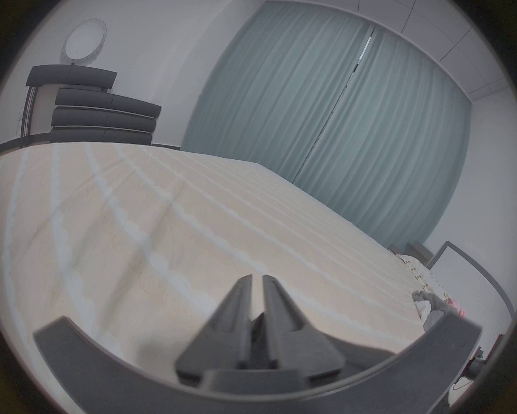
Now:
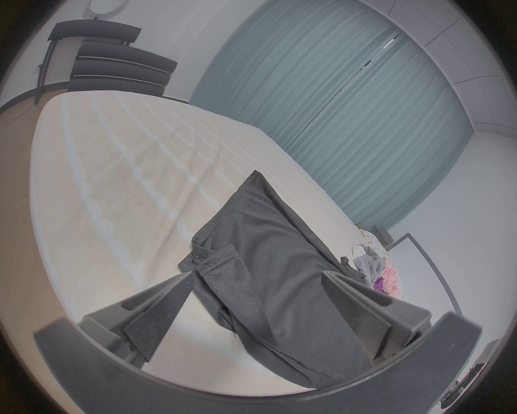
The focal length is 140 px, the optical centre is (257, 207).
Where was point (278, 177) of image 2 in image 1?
[306, 248]
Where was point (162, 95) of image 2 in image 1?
[150, 142]
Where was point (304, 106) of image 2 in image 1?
[303, 128]
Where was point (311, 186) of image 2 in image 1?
[341, 227]
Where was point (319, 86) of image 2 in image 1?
[313, 102]
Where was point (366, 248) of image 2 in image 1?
[430, 297]
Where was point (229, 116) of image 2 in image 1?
[223, 155]
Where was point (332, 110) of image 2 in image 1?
[335, 125]
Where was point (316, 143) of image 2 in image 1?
[326, 167]
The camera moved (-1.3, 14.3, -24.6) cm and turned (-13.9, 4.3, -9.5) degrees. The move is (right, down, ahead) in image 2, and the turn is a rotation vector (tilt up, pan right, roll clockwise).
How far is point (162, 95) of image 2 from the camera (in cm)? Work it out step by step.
Match in image 1: (150, 142)
Lens distortion: too large to triangulate
Depth by eye: about 130.0 cm
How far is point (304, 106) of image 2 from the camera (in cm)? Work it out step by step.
Match in image 1: (303, 128)
Lens distortion: too large to triangulate
Depth by eye: about 127.4 cm
